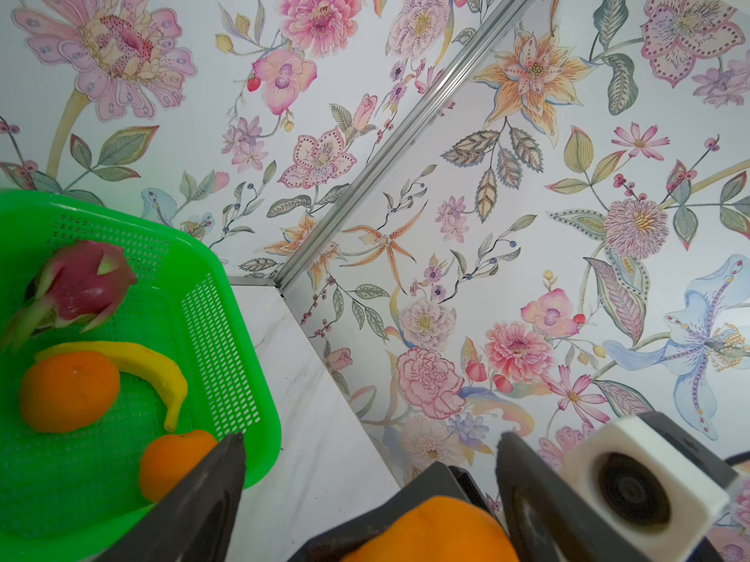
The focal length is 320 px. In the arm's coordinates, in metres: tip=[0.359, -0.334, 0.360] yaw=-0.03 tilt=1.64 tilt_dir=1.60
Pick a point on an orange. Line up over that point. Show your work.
Orange: at (433, 533)
Going straight down, the gripper lands: below the picture
Gap right in the picture ≈ 0.024 m
Gap up in the picture ≈ -0.011 m (as if seen from straight overhead; perspective puts the point's pixel above the landing spot)
Picture right, in the arm's axes = (cos(yaw), sin(yaw)) = (cos(-0.03), sin(-0.03)) = (1.000, -0.030)
Picture up, in the arm's axes = (-sin(yaw), cos(yaw)) = (0.030, 1.000)
Move = gap right × picture right + gap up × picture up = 0.024 × (1.000, -0.030) + (-0.011) × (0.030, 1.000) = (0.024, -0.012) m
Target = tip + move = (0.359, -0.334) + (0.024, -0.012) = (0.383, -0.346) m
Length of the move = √(0.024² + (-0.012)²) = 0.027 m
Lined up already (within 0.02 m)? 0.027 ≥ 0.02, so no
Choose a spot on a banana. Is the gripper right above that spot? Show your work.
Banana: at (155, 365)
Going straight down, the gripper lands: below the picture
Gap right in the picture ≈ -0.089 m
Gap up in the picture ≈ 0.267 m
Picture right, in the arm's axes = (cos(yaw), sin(yaw)) = (cos(-0.03), sin(-0.03)) = (1.000, -0.030)
Picture up, in the arm's axes = (-sin(yaw), cos(yaw)) = (0.030, 1.000)
Move = gap right × picture right + gap up × picture up = -0.089 × (1.000, -0.030) + 0.267 × (0.030, 1.000) = (-0.081, 0.270) m
Target = tip + move = (0.359, -0.334) + (-0.081, 0.270) = (0.278, -0.064) m
Length of the move = √((-0.081)² + 0.270²) = 0.282 m
Lined up (within 0.02 m)? 0.282 ≥ 0.02, so no
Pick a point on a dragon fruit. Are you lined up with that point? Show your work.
Dragon fruit: at (81, 286)
Going straight down, the gripper lands: below the picture
Gap right in the picture ≈ -0.200 m
Gap up in the picture ≈ 0.266 m
Picture right, in the arm's axes = (cos(yaw), sin(yaw)) = (cos(-0.03), sin(-0.03)) = (1.000, -0.030)
Picture up, in the arm's axes = (-sin(yaw), cos(yaw)) = (0.030, 1.000)
Move = gap right × picture right + gap up × picture up = -0.200 × (1.000, -0.030) + 0.266 × (0.030, 1.000) = (-0.192, 0.272) m
Target = tip + move = (0.359, -0.334) + (-0.192, 0.272) = (0.167, -0.062) m
Length of the move = √((-0.192)² + 0.272²) = 0.333 m
Lined up (within 0.02 m)? 0.333 ≥ 0.02, so no
